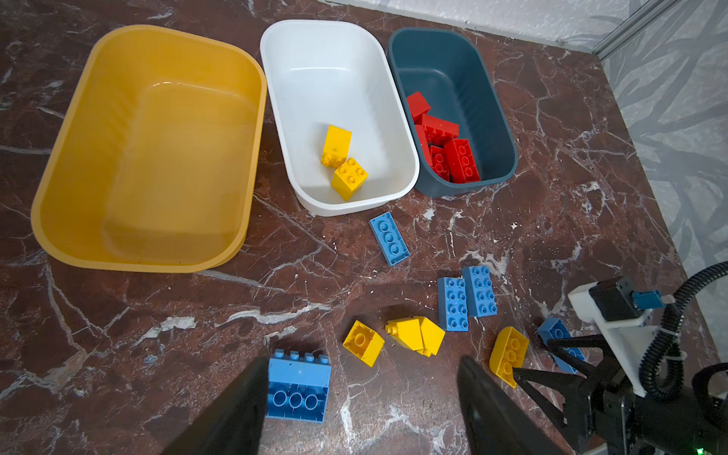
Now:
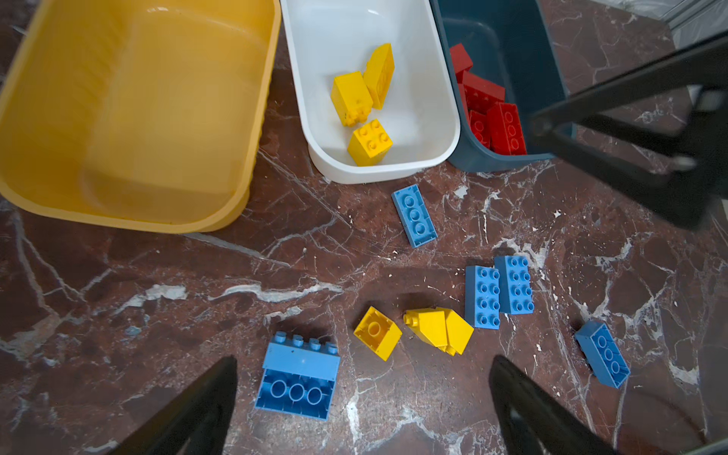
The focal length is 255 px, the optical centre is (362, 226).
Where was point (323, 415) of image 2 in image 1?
[320, 418]
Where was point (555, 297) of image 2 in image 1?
[518, 298]
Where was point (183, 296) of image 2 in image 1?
[193, 325]
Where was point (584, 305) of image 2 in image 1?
[543, 303]
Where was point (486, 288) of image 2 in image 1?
[454, 296]
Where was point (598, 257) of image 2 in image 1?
[553, 260]
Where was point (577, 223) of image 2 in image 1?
[532, 233]
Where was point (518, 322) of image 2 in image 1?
[486, 323]
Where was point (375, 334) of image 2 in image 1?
[361, 344]
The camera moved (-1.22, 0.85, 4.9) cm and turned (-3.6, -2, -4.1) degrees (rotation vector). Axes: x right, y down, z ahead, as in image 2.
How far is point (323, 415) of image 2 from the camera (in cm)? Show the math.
Same point in image 1: (320, 418)
Lens distortion: small, but non-square pixels can throw off triangulation
Depth ≈ 22.5 cm
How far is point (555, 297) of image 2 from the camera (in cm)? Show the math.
Same point in image 1: (518, 298)
Lens distortion: small
Without the rotation = (518, 298) rotated by (3.6, 2, 4.1) degrees = (523, 294)
Parallax in x = 523 - 555 = -32 px
Pixels from centre = 523 - 362 = 161 px
Depth = (focal length · move right - pixels from centre · move ahead) / parallax = (255 · (-1.22) - 161 · 4.9) / (-32) = (-311.1 - 788.9) / (-32) = -1100 / (-32) = 34.4 cm
